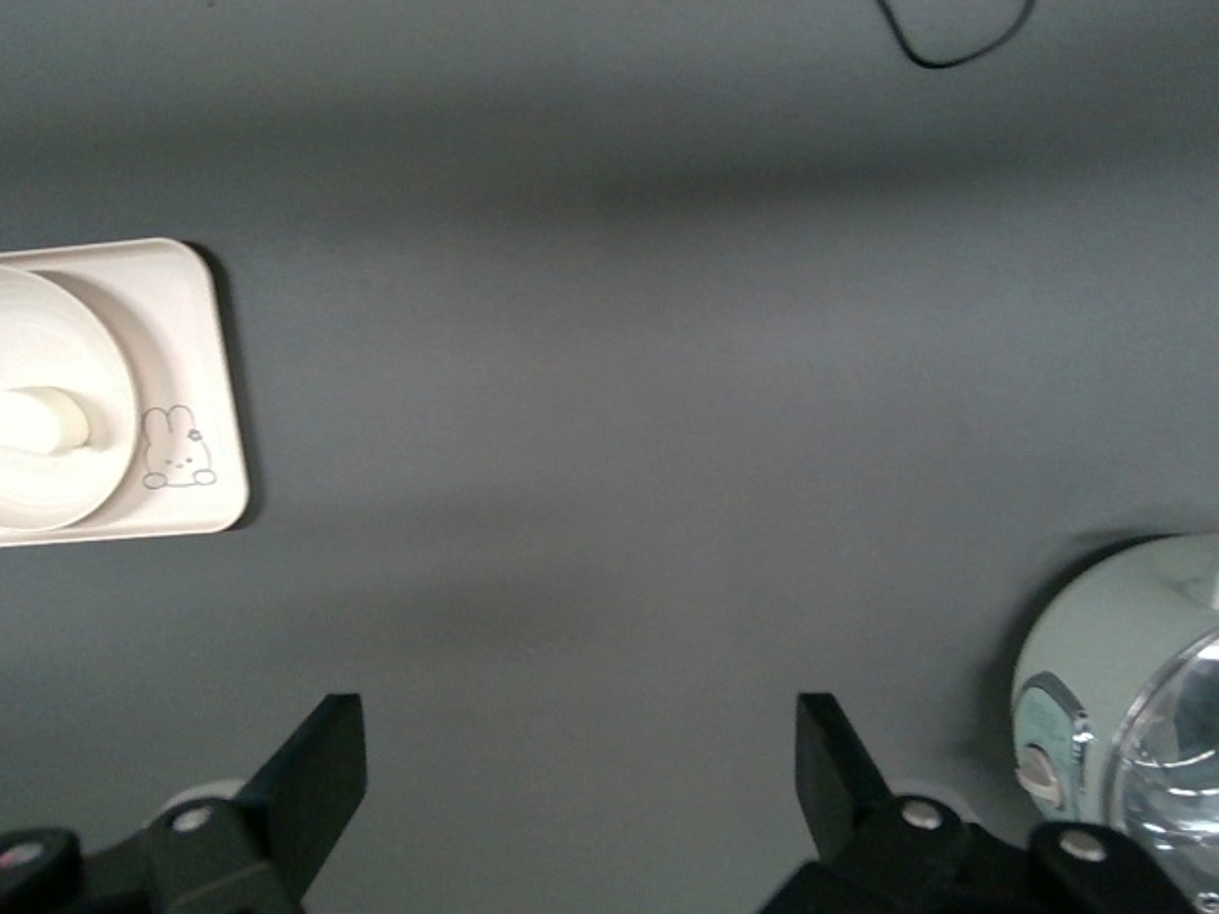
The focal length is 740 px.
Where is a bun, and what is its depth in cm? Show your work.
Pixel: (40, 425)
Edge pixels: (44, 387), (44, 454)
Span in the image = 454 - 387 = 67 px
Actual span ≈ 5.1 cm
Depth = focal length * actual span / span in the image = 740 * 5.1 / 67 = 56.3 cm
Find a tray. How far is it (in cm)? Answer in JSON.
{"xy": [191, 372], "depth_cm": 55.9}
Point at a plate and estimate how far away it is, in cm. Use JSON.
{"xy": [75, 484], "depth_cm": 58.2}
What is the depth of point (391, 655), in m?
0.59
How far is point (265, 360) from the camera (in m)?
0.56
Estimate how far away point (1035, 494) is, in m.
0.54
